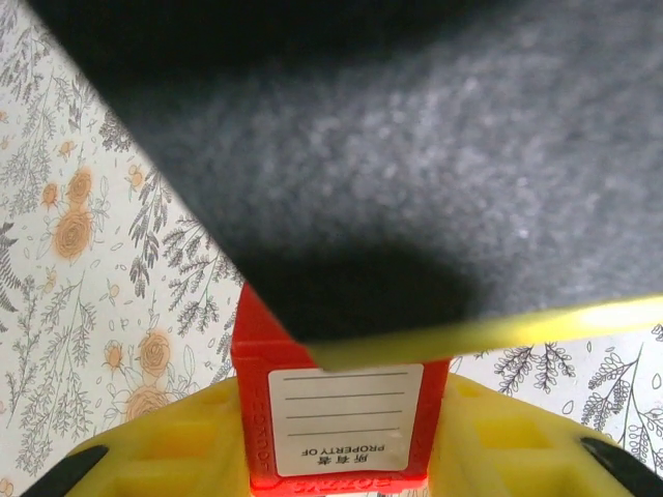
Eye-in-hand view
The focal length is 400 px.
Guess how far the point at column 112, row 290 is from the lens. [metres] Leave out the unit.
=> 0.305
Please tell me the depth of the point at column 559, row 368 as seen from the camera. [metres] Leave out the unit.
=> 0.186
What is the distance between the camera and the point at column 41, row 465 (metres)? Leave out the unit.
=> 0.293
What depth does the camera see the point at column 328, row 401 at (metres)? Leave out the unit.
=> 0.073
